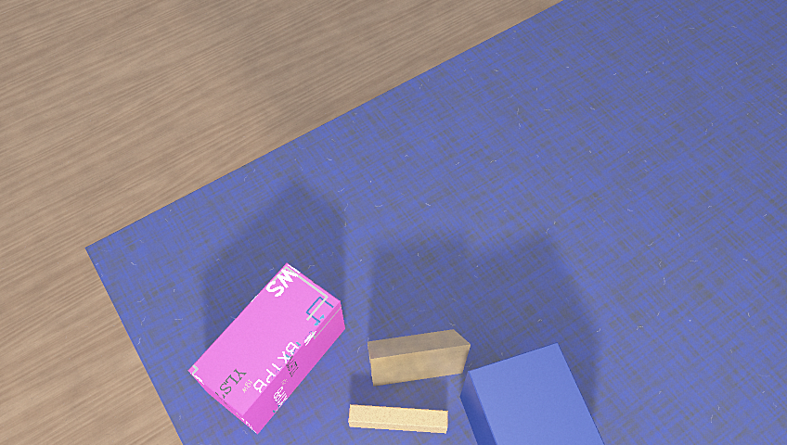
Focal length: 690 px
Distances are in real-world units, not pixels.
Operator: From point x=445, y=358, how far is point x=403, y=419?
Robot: 6 cm
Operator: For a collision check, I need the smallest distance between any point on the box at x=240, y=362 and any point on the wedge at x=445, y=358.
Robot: 2 cm
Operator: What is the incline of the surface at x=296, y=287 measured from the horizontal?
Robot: 0 degrees
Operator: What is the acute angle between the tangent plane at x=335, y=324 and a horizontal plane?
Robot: 90 degrees
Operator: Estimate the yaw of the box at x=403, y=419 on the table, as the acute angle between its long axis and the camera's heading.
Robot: 86 degrees
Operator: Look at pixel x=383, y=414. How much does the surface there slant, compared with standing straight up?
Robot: 90 degrees
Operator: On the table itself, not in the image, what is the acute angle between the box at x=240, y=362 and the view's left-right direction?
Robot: 53 degrees
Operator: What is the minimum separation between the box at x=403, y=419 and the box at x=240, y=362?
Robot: 5 cm
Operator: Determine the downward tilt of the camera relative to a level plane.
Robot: 61 degrees
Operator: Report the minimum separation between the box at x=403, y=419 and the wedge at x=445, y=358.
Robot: 2 cm
